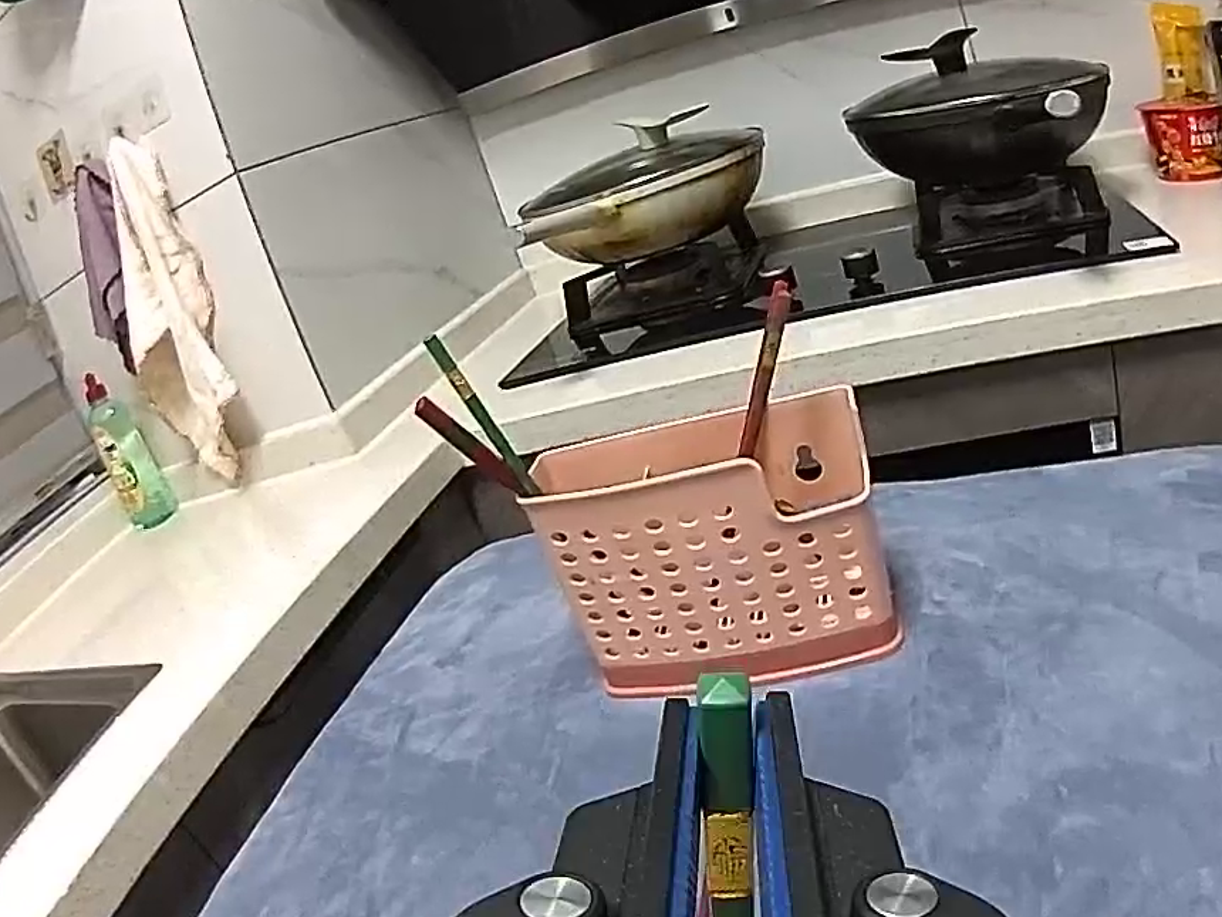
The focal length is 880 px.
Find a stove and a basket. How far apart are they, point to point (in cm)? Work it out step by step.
Stove: pixel (956, 238), depth ≈ 95.2 cm
Basket: pixel (696, 559), depth ≈ 47.0 cm
Difference in the image plane ≈ 43.6 cm
Depth difference = 95.2 - 47.0 = 48.2 cm
Distance = √(difference in the image plane² + depth difference²) = √(43.6² + 48.2²) = 65.0 cm
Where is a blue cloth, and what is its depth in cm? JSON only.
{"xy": [1154, 712], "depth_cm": 39.6}
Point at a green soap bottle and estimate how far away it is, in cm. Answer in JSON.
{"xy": [137, 482], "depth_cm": 97.8}
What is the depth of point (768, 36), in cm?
116.8
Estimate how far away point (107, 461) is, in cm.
96.3
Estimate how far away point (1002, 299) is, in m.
0.784
